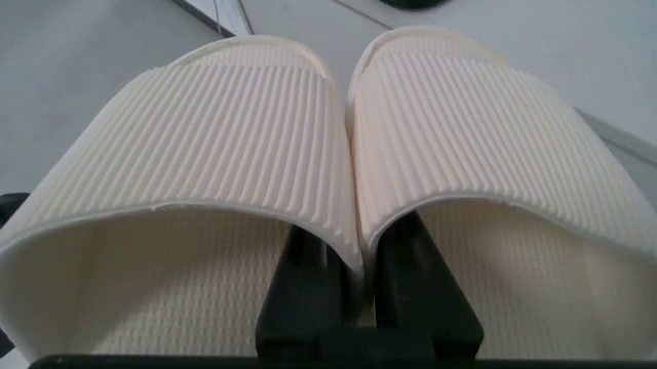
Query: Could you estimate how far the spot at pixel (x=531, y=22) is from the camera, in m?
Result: 0.324 m
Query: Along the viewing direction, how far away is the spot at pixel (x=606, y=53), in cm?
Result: 29.6 cm
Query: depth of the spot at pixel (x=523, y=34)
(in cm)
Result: 32.3 cm
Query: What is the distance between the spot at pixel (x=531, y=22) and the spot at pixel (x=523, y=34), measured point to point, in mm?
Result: 15 mm
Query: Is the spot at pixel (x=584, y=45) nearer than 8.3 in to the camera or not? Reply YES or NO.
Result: NO
